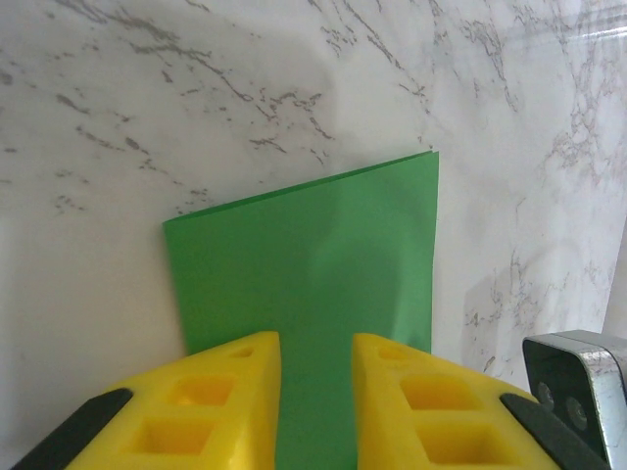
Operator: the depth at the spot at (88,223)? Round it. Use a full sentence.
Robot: Seen from the camera, the spot at (88,223) lies at a depth of 6 centimetres.
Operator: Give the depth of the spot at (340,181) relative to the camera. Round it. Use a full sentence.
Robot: The camera is separated from the spot at (340,181) by 10 centimetres.
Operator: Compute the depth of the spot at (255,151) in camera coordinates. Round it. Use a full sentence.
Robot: Along the camera's viewing axis, the spot at (255,151) is 8 centimetres out.
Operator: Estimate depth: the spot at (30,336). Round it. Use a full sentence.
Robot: The photo places the spot at (30,336) at a depth of 6 centimetres.
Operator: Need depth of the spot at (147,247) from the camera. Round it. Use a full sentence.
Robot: The camera depth at the spot at (147,247) is 7 centimetres.
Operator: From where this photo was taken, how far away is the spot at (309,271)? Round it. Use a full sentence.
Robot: The camera's distance to the spot at (309,271) comes out to 10 centimetres.
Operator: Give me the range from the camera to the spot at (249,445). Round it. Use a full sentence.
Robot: The spot at (249,445) lies at roughly 6 centimetres from the camera.
